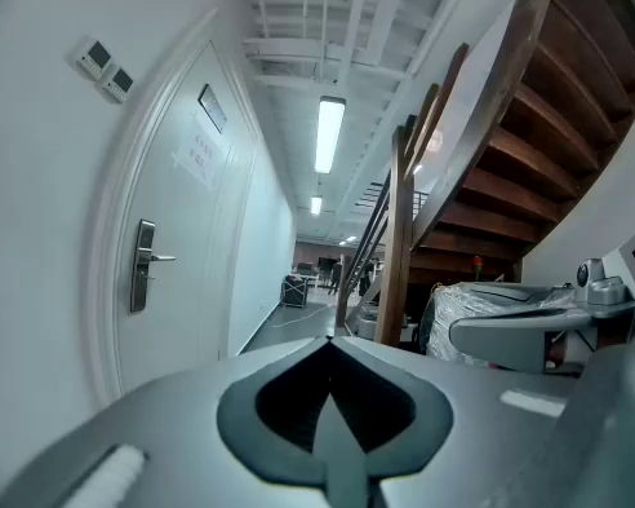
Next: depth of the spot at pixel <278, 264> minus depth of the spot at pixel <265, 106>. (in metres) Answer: Around 1.85 m
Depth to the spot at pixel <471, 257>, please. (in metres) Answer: Around 1.39 m
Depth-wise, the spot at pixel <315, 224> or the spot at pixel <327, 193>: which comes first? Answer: The spot at pixel <327, 193>
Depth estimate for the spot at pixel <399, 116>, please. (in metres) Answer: Around 1.25 m
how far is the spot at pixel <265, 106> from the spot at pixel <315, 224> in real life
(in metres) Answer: Around 2.86 m
